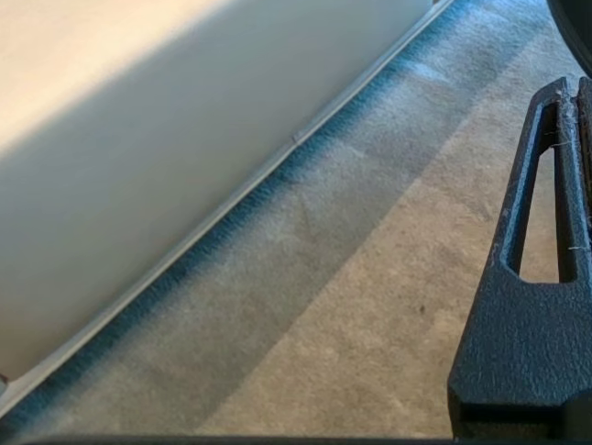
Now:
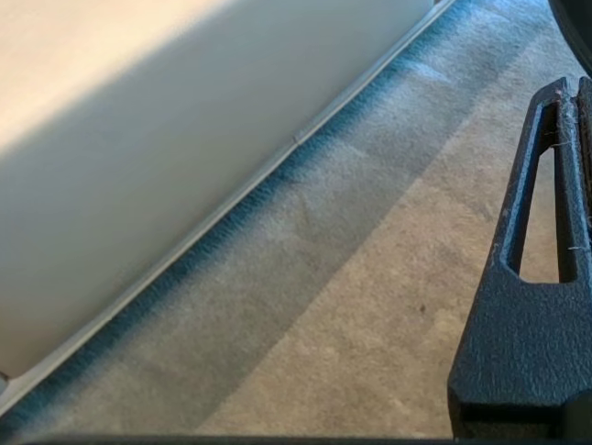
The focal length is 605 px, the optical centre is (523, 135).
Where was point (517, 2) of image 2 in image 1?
[516, 1]
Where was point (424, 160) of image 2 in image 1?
[423, 160]
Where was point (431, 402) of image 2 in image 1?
[430, 402]
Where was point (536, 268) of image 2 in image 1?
[536, 268]
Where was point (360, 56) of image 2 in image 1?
[359, 56]
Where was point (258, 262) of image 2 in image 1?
[258, 263]
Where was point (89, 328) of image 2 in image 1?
[88, 330]
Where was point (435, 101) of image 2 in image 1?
[434, 101]
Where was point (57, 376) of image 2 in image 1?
[56, 378]
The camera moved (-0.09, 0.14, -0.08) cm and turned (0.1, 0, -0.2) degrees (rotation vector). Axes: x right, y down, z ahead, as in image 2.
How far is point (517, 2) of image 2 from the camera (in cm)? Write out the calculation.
Same point in image 1: (516, 1)
Lens distortion: small
With the camera's turn undone = (516, 1) rotated by (-0.1, 0, 0.2) degrees = (516, 2)
Parallax in x = 516 - 517 = -1 px, too small to triangulate
Estimated depth ~ 136.4 cm
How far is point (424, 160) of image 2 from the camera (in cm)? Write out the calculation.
Same point in image 1: (423, 160)
Lens distortion: small
With the camera's turn undone = (423, 160) rotated by (-0.1, 0, 0.2) degrees = (423, 161)
Parallax in x = 423 - 424 = -1 px, too small to triangulate
Estimated depth ~ 105.0 cm
